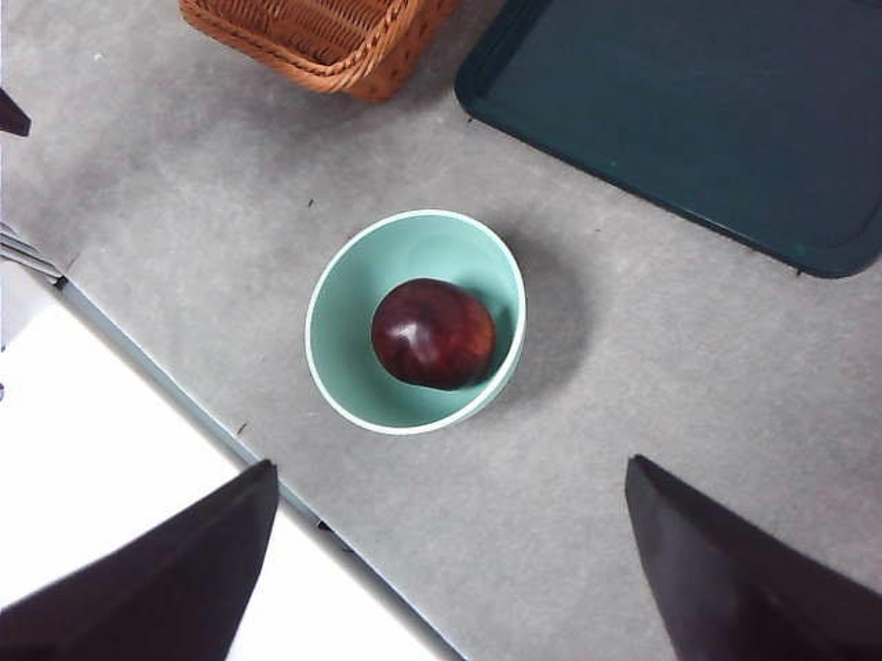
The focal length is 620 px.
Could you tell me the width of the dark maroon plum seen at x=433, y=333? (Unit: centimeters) 6.5 centimeters
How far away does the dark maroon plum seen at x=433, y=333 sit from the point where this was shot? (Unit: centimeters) 30.7 centimeters
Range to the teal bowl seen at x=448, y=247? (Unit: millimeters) 351 millimeters
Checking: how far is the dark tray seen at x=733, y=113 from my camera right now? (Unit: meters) 0.344 meters
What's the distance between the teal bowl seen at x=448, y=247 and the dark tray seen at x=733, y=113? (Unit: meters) 0.173 meters
